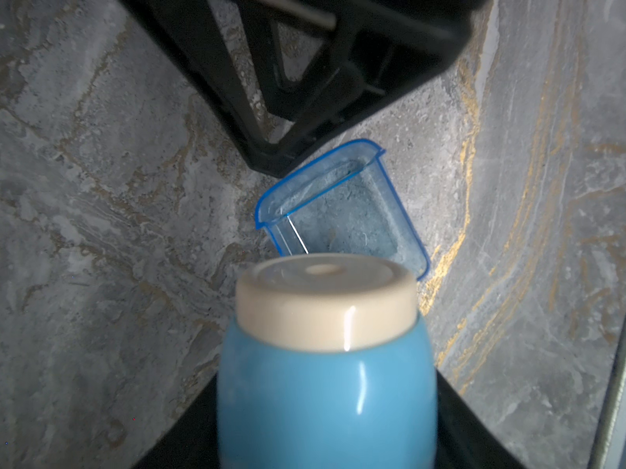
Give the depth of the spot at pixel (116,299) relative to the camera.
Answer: 141mm
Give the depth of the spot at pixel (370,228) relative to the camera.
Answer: 126mm
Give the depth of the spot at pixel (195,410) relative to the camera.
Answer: 79mm
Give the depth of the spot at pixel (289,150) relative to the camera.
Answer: 99mm
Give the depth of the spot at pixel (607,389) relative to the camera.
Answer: 126mm
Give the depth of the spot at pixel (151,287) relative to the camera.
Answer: 138mm
